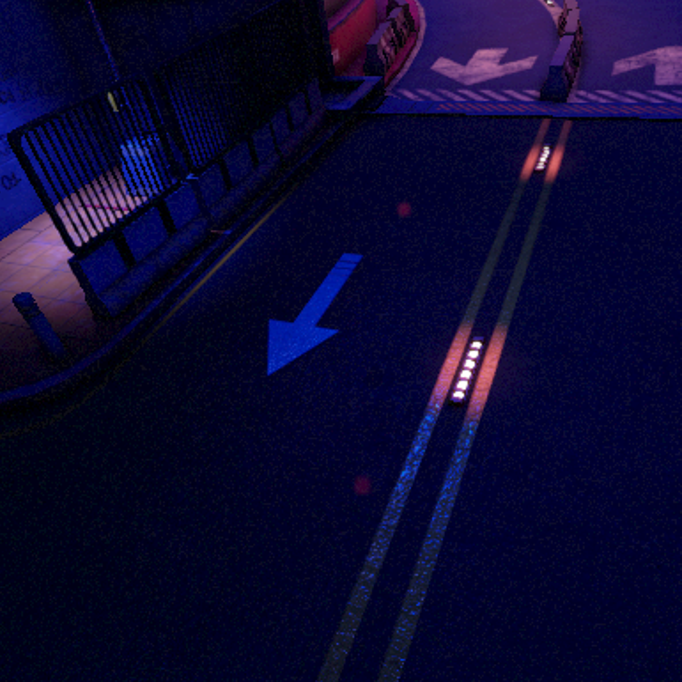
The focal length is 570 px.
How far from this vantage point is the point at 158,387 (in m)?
7.86

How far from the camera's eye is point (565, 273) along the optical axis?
823cm

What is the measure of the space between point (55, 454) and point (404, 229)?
6.28 metres

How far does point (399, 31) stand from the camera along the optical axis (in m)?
17.9

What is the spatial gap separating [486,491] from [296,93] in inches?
399

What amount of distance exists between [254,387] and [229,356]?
78cm

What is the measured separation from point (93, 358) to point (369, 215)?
5.25 meters

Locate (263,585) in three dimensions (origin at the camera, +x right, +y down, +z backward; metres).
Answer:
(-0.71, 2.30, -5.49)

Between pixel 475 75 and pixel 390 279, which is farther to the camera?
pixel 475 75

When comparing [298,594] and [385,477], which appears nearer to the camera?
[298,594]

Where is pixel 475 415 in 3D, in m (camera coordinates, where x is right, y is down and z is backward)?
(1.59, 0.87, -6.55)

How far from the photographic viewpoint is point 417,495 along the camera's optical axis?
19.4 feet

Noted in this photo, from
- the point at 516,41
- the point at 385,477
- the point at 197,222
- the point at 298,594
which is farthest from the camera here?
the point at 516,41

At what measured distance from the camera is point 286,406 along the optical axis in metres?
7.18

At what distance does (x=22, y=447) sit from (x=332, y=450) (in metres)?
3.96

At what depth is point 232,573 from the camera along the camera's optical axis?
5.64m

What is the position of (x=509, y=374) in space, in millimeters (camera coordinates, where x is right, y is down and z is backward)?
(2117, 416, -6931)

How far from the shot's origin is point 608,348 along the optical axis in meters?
6.97

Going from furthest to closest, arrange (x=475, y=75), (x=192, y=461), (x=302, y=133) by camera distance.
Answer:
1. (x=475, y=75)
2. (x=302, y=133)
3. (x=192, y=461)

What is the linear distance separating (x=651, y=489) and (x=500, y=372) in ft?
7.09

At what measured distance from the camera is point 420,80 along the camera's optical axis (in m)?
15.8

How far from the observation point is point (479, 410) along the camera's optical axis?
6599mm

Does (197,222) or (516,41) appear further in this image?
(516,41)
